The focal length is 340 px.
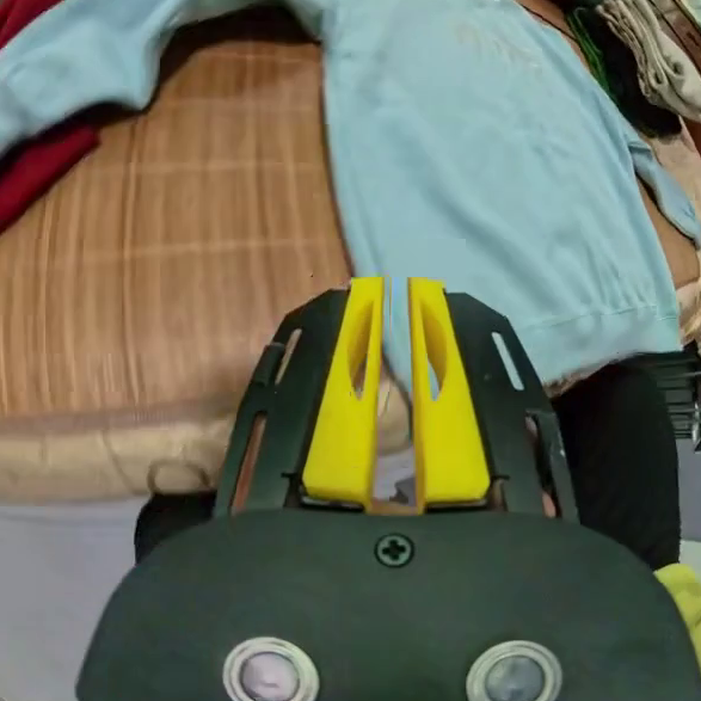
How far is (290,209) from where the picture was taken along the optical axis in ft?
0.85

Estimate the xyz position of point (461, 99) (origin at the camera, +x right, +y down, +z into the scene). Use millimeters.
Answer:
(131, -304, 319)

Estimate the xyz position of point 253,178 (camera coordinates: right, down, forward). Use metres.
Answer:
(-0.084, -0.138, 0.249)

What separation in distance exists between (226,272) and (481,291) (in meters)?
0.23

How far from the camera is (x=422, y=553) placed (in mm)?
51

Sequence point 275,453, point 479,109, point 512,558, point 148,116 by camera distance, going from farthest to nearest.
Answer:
1. point 479,109
2. point 148,116
3. point 275,453
4. point 512,558

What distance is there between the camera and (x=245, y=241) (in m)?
0.25

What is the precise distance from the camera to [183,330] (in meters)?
0.23

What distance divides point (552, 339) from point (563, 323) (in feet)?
0.10

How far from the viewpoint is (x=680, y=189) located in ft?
1.73

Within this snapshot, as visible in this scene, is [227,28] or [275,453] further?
[227,28]

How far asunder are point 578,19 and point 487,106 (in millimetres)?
724

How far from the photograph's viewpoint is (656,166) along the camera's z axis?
48.8cm

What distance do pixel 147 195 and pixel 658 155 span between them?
112.2 cm

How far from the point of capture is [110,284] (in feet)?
0.70

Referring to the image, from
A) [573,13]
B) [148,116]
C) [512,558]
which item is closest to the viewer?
[512,558]

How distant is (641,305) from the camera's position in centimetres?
40.5

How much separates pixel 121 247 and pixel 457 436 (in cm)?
25.9

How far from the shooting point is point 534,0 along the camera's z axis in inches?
17.76

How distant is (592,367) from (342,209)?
0.37m

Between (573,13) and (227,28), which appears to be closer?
(227,28)

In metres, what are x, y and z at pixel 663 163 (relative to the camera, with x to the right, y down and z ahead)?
(0.851, -0.474, 0.552)
